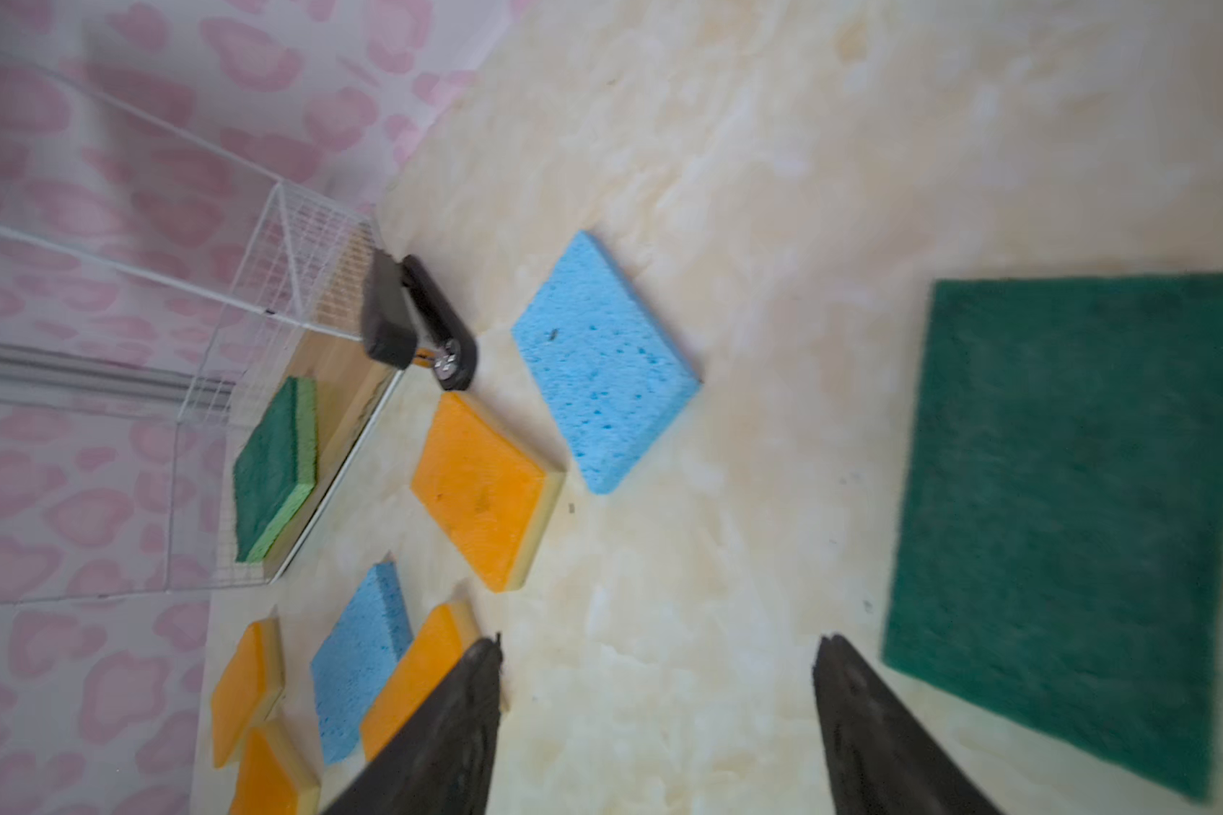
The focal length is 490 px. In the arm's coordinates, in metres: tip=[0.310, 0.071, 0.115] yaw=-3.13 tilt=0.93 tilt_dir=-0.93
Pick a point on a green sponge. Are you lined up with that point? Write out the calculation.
Green sponge: pixel (1055, 595)
Where the gripper would land if lowered straight down: (834, 594)
Gap right in the image ≈ 0.064 m
Gap up in the image ≈ 0.006 m
Image right, in the arm's axes = (cos(yaw), sin(yaw)) = (cos(-3.13), sin(-3.13)) = (-1.000, -0.012)
Image up, in the arm's axes = (-sin(yaw), cos(yaw)) = (0.012, -1.000)
Move = gap right × image right + gap up × image up = 0.064 × (-1.000, -0.012) + 0.006 × (0.012, -1.000) = (-0.064, -0.007) m
New position = tip + move = (0.310, 0.071) + (-0.064, -0.007) = (0.246, 0.064) m
Length of the move = √((-0.064)² + (-0.007)²) = 0.064 m
Lined up (within 0.02 m)? 0.064 ≥ 0.02, so no
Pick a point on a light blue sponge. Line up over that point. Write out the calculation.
Light blue sponge: pixel (612, 376)
Where the gripper would land if lowered straight down: (834, 594)
Gap right in the image ≈ -0.097 m
Gap up in the image ≈ 0.090 m
Image right, in the arm's axes = (cos(yaw), sin(yaw)) = (cos(-3.13), sin(-3.13)) = (-1.000, -0.012)
Image up, in the arm's axes = (-sin(yaw), cos(yaw)) = (0.012, -1.000)
Move = gap right × image right + gap up × image up = -0.097 × (-1.000, -0.012) + 0.090 × (0.012, -1.000) = (0.098, -0.089) m
New position = tip + move = (0.310, 0.071) + (0.098, -0.089) = (0.408, -0.018) m
Length of the move = √(0.098² + (-0.089)²) = 0.132 m
Lined up already (within 0.02 m)? 0.132 ≥ 0.02, so no
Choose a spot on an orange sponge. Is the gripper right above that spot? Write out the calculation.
Orange sponge: pixel (488, 487)
Where the gripper would land if lowered straight down: (834, 594)
Gap right in the image ≈ -0.186 m
Gap up in the image ≈ 0.042 m
Image right, in the arm's axes = (cos(yaw), sin(yaw)) = (cos(-3.13), sin(-3.13)) = (-1.000, -0.012)
Image up, in the arm's axes = (-sin(yaw), cos(yaw)) = (0.012, -1.000)
Move = gap right × image right + gap up × image up = -0.186 × (-1.000, -0.012) + 0.042 × (0.012, -1.000) = (0.187, -0.040) m
New position = tip + move = (0.310, 0.071) + (0.187, -0.040) = (0.497, 0.031) m
Length of the move = √(0.187² + (-0.040)²) = 0.191 m
Lined up (within 0.02 m)? 0.191 ≥ 0.02, so no
